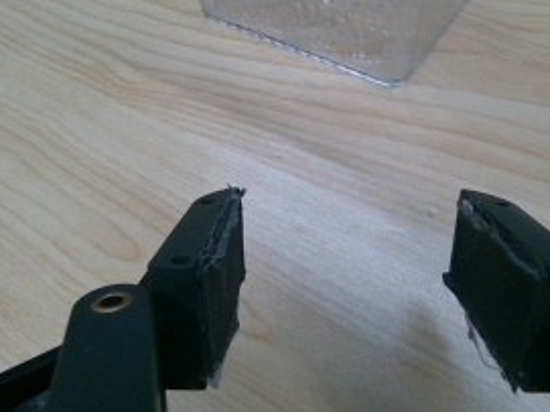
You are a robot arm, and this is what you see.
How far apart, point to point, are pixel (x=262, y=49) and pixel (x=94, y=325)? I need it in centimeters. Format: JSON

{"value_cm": 14.7}

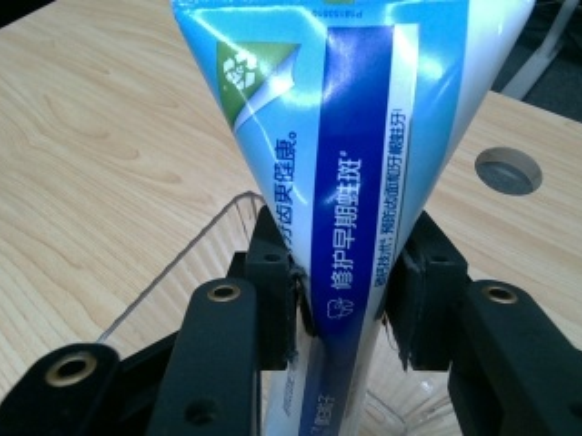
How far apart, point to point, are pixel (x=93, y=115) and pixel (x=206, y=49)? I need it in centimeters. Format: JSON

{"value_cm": 35.0}

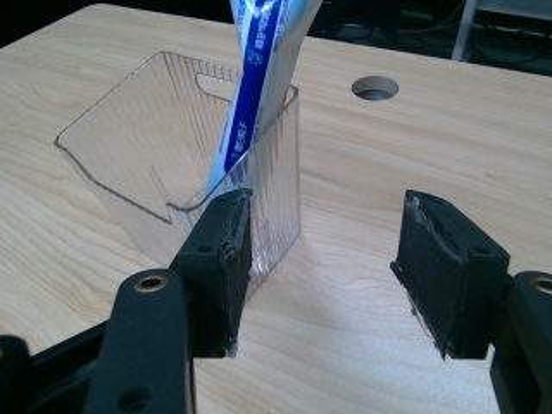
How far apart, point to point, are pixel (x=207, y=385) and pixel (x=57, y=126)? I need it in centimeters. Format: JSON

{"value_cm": 33.9}

